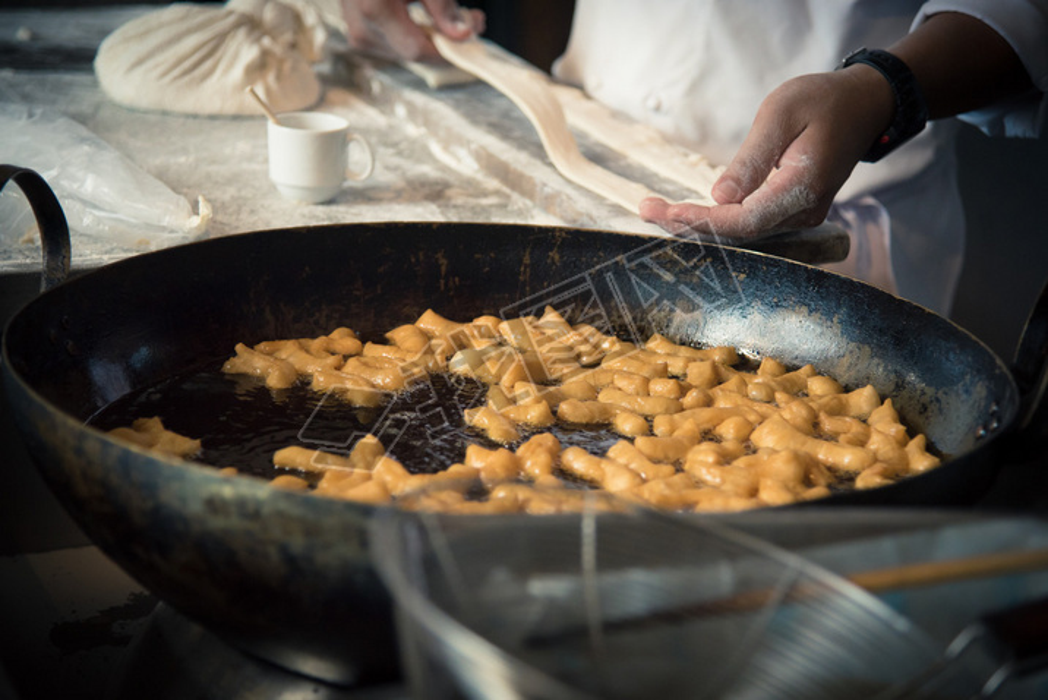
Prompt: need width of the white ceramic cup located at (x=313, y=155)
(in centimetres) Leave out the unit.
Response: 8.6

Prompt: Depth of the golden fried dough piece located at (x=157, y=438) from the viewer in centimetres? Leave out the unit.
Response: 88.0

Prompt: How far is the golden fried dough piece located at (x=157, y=438) located from the white ceramic cup located at (x=313, y=155) in centimetres? Leave out the unit.
Response: 39.4

